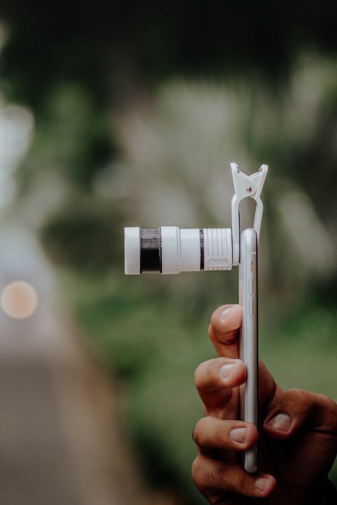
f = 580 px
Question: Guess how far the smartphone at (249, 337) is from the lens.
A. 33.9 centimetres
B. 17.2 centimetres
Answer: A

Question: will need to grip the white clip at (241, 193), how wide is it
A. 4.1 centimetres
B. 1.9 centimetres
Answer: B

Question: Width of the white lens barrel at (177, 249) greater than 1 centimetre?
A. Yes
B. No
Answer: A

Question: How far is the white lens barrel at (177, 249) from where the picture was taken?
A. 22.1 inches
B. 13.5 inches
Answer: B

